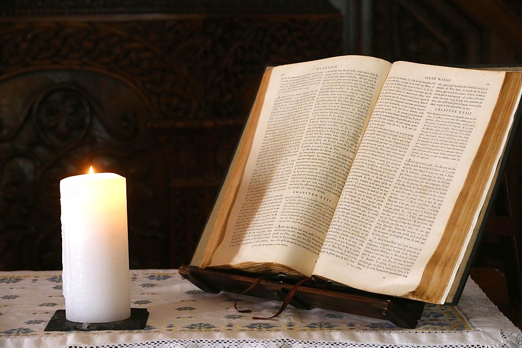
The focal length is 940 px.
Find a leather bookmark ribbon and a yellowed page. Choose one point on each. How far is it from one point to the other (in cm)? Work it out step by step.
Leather bookmark ribbon: pixel (286, 298), depth ~ 127.4 cm
Yellowed page: pixel (408, 176), depth ~ 127.0 cm
Offset in the image plane ~ 23.3 cm
Depth offset = 127.4 - 127.0 = 0.4 cm
Distance = sqrt(offset in the image plane**2 + depth offset**2) = sqrt(23.3**2 + 0.4**2) = 23.3 cm
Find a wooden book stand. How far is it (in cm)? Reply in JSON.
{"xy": [310, 294], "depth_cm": 126.8}
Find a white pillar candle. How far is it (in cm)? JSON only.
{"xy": [95, 248], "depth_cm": 124.1}
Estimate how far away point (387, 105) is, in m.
1.33
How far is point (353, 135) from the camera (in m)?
1.36
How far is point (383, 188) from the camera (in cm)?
127.8
